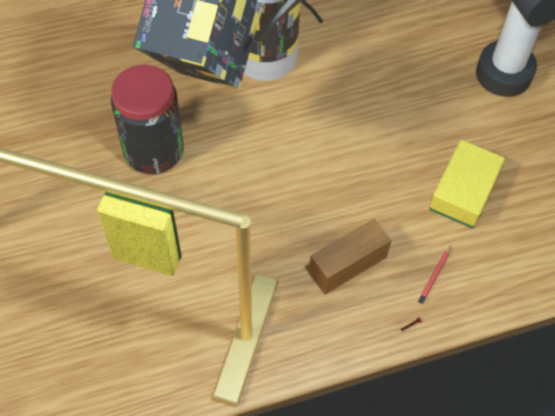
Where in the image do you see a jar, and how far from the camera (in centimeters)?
(147, 119), 105.7 centimeters

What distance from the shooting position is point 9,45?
49.69 inches

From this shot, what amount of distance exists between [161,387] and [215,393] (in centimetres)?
6.4

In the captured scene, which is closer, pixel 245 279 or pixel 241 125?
pixel 245 279

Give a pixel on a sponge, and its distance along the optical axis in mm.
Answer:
(466,184), 1119 mm

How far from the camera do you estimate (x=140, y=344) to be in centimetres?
105.0

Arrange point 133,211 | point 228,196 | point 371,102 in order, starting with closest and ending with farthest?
point 133,211, point 228,196, point 371,102

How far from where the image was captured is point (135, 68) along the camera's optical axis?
1.08 meters

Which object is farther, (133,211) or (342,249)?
(342,249)

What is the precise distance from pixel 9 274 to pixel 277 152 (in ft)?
1.21

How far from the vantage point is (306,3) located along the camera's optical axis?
1.30m

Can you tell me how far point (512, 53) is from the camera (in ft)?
3.86

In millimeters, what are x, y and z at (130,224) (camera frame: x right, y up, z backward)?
(-134, -15, -823)

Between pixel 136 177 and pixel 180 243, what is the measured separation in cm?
11.4

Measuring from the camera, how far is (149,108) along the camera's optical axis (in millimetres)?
1050

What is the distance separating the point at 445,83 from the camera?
48.95 inches

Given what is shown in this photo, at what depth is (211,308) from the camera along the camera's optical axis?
1.07m

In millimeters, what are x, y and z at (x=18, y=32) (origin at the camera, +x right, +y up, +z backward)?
(-365, 248, -1274)

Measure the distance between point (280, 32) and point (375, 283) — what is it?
343 millimetres
